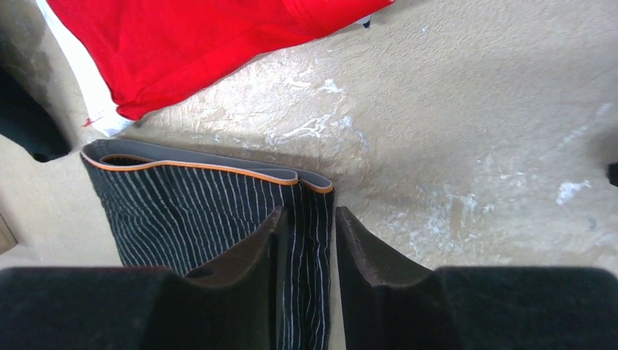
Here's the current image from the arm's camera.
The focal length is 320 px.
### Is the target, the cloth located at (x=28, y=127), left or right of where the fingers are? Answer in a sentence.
In this image, the cloth located at (x=28, y=127) sits on the gripper's left.

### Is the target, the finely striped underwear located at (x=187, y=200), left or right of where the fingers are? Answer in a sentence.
In this image, the finely striped underwear located at (x=187, y=200) sits on the gripper's left.

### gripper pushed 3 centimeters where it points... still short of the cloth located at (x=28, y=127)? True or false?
True

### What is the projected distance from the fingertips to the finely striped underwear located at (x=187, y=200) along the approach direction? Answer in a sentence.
Only counting the approach direction, the finely striped underwear located at (x=187, y=200) is forward of the fingertip plane by 2.2 centimeters.

